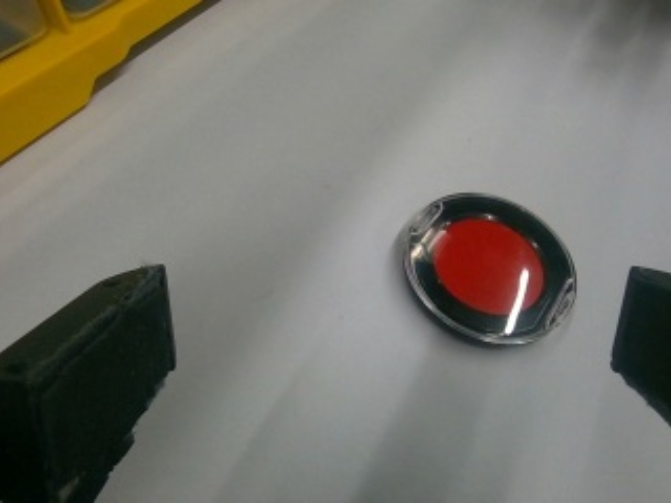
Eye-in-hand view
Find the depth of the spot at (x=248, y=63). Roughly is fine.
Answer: about 24 cm
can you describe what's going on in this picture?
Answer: a round, shiny object with a red center and a dark ring sits on a pale, smooth surface. two dark gripper fingers come in from the left and right edges. part of something yellow shows in the top left corner.
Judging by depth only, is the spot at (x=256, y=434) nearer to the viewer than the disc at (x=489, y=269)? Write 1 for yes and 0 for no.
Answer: 1
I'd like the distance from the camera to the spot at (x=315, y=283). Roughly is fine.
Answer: about 17 cm
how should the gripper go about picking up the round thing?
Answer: go in low and close gently on opposite sides of its rim, since it's flat and looks smooth enough to slip.
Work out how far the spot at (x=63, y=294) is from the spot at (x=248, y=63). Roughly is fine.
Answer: about 15 cm
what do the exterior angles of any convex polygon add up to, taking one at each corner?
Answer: they always add up to 360 degrees.
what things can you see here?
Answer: a round red and black object, gripper fingers, something yellow
